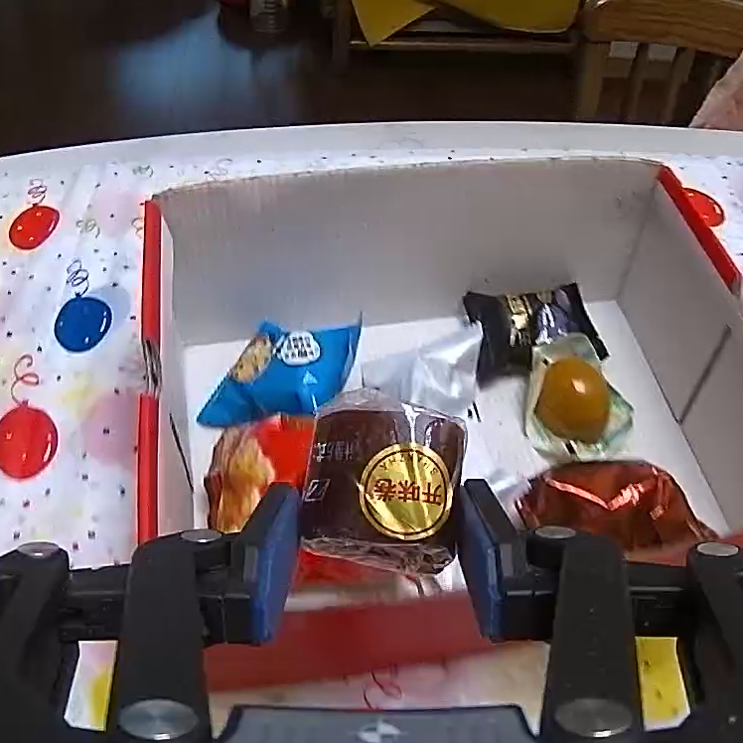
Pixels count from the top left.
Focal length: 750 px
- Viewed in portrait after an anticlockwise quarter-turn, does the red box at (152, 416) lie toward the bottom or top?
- Bottom
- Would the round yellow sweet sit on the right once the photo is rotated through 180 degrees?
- No
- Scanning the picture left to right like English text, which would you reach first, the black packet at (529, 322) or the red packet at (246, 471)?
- The red packet
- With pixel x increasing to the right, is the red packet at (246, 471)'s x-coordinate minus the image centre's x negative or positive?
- Negative
